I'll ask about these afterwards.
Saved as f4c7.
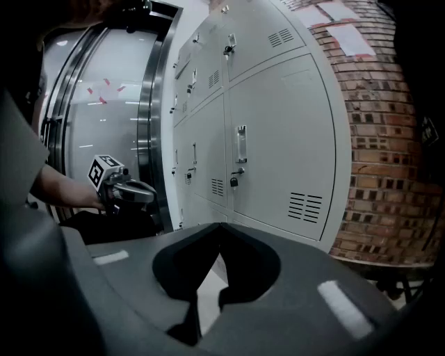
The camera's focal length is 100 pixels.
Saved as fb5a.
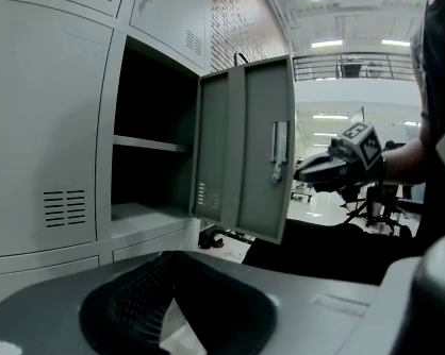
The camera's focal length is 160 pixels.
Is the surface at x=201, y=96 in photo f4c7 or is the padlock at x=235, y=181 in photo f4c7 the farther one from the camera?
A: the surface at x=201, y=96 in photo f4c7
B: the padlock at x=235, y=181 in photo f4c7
A: the surface at x=201, y=96 in photo f4c7
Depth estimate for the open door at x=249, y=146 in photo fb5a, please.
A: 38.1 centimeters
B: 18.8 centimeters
A: 38.1 centimeters
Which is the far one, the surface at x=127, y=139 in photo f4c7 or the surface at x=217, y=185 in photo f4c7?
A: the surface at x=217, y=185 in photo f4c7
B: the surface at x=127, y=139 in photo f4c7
B: the surface at x=127, y=139 in photo f4c7
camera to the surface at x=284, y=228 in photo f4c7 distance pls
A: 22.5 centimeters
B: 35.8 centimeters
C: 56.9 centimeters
A: 22.5 centimeters
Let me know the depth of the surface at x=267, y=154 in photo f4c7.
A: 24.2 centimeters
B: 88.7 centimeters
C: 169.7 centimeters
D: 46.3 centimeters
A: 24.2 centimeters
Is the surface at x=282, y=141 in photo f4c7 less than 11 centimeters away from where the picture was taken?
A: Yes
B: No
B: No
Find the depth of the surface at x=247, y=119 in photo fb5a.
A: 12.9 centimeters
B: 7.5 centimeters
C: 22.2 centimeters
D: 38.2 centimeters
D: 38.2 centimeters
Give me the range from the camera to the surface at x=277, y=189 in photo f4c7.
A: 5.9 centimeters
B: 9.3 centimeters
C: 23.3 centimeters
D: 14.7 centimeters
C: 23.3 centimeters
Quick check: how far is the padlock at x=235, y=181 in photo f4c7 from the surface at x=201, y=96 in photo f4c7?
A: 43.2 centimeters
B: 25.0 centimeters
A: 43.2 centimeters
